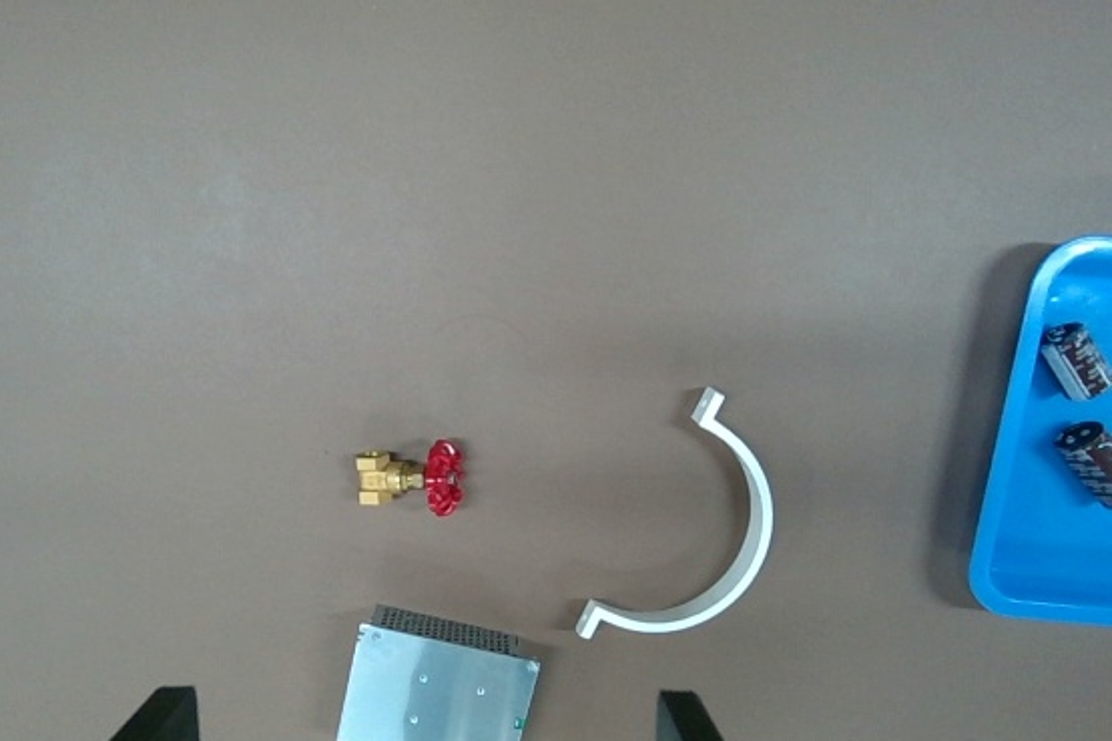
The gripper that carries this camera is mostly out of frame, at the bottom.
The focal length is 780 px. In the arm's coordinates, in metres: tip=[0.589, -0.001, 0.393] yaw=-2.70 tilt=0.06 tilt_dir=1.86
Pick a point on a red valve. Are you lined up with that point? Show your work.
Red valve: at (444, 464)
Where the gripper would land: (467, 443)
Error right in the picture: about -0.015 m
Error up in the picture: about -0.007 m
Picture right, in the arm's axes = (cos(yaw), sin(yaw)) = (cos(-2.70), sin(-2.70)) = (-0.904, -0.427)
Picture up, in the arm's axes = (-sin(yaw), cos(yaw)) = (0.427, -0.904)
Move = error right * picture right + error up * picture up = -0.015 * (-0.904, -0.427) + (-0.007) * (0.427, -0.904) = (0.011, 0.013) m
Goal = tip + move = (0.589, -0.001) + (0.011, 0.013) = (0.600, 0.012) m
Length of the move = sqrt(0.011^2 + 0.013^2) = 0.017 m
Lined up (within 0.02 m)? 0.017 < 0.02, so yes
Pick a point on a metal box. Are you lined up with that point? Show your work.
Metal box: at (440, 689)
Where the gripper would land: (467, 443)
Error right in the picture: about -0.021 m
Error up in the picture: about -0.171 m
Picture right, in the arm's axes = (cos(yaw), sin(yaw)) = (cos(-2.70), sin(-2.70)) = (-0.904, -0.427)
Picture up, in the arm's axes = (-sin(yaw), cos(yaw)) = (0.427, -0.904)
Move = error right * picture right + error up * picture up = -0.021 * (-0.904, -0.427) + (-0.171) * (0.427, -0.904) = (-0.054, 0.164) m
Goal = tip + move = (0.589, -0.001) + (-0.054, 0.164) = (0.535, 0.163) m
Length of the move = sqrt((-0.054)^2 + 0.164^2) = 0.173 m
Lined up (within 0.02 m)? 0.173 >= 0.02, so no
